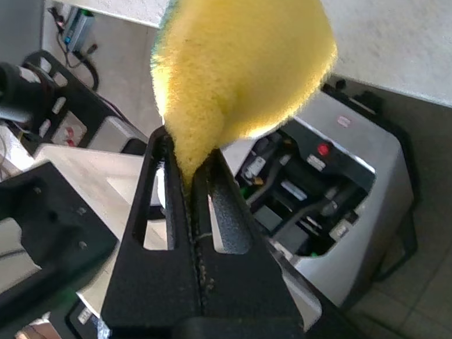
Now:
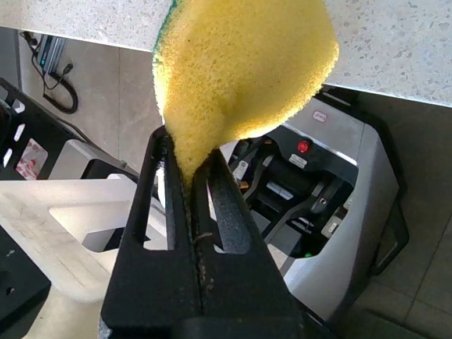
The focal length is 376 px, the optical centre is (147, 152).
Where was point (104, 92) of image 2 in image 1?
[126, 76]
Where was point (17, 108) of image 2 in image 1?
[59, 82]
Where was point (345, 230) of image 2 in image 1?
[354, 235]
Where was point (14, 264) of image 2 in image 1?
[85, 221]
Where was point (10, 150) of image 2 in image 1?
[47, 121]
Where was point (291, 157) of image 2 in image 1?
[310, 158]
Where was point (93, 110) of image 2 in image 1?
[114, 93]
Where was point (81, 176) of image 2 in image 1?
[118, 153]
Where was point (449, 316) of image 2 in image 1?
[445, 329]
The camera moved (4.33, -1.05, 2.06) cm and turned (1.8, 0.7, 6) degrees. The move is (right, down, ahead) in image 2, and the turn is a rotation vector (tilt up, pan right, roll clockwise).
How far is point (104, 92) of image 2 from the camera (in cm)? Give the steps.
In image 1: (126, 76)
Lens distortion: small
Corrected for the turn = (126, 76) rotated by (-1.8, -0.7, -6) degrees = (114, 91)
Parallax in x = 114 - 104 = 10 px
Pixels from centre = 114 - 147 = -33 px
Depth = (focal length · move right - pixels from centre · move ahead) / parallax = (376 · 4.33 - (-33) · 2.06) / 10 = (1628.08 - (-67.98)) / 10 = 1696.06 / 10 = 169.6 cm
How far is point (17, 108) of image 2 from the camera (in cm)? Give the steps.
In image 1: (59, 82)
Lens distortion: small
Corrected for the turn = (59, 82) rotated by (-1.8, -0.7, -6) degrees = (48, 104)
Parallax in x = 48 - 17 = 31 px
Pixels from centre = 48 - 147 = -99 px
Depth = (focal length · move right - pixels from centre · move ahead) / parallax = (376 · 4.33 - (-99) · 2.06) / 31 = (1628.08 - (-203.94)) / 31 = 1832.02 / 31 = 59.1 cm
